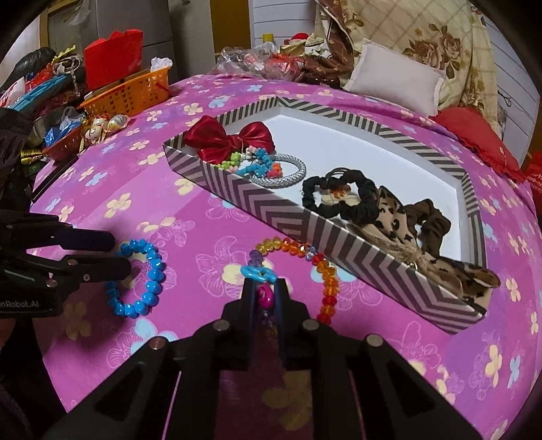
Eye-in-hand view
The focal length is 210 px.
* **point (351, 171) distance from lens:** 16 cm.
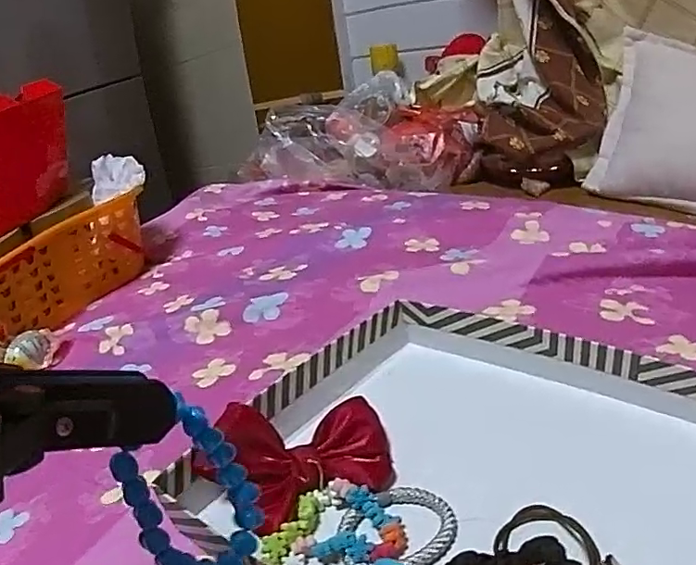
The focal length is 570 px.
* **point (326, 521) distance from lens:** 27 cm.
